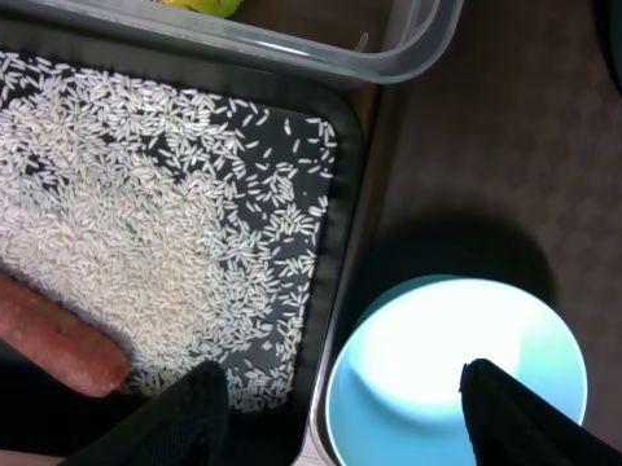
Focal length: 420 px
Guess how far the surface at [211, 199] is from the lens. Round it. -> about 22 cm
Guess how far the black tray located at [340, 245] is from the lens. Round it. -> about 21 cm
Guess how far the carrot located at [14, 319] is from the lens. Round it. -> about 21 cm
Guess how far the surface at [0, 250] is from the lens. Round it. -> about 22 cm
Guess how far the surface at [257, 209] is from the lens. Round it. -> about 22 cm
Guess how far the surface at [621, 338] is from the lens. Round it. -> about 23 cm
